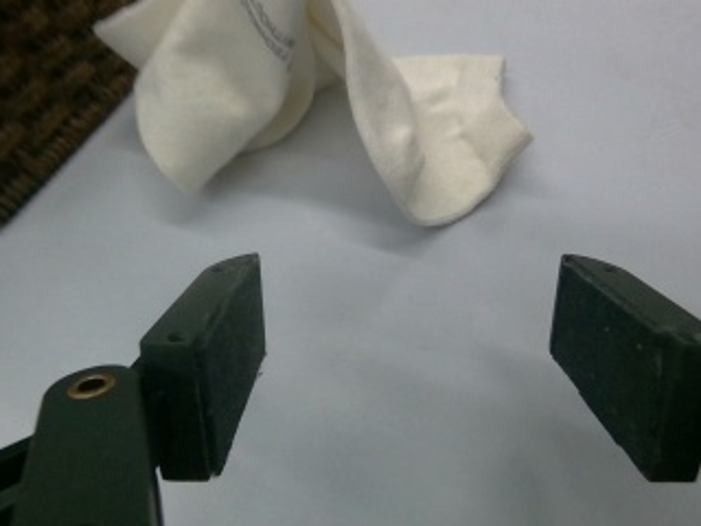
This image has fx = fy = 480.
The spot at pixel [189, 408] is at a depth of 7 cm.
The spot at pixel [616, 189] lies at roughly 14 cm from the camera.
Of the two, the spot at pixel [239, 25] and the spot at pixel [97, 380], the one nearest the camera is the spot at pixel [97, 380].
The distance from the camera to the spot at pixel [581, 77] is 17 cm.
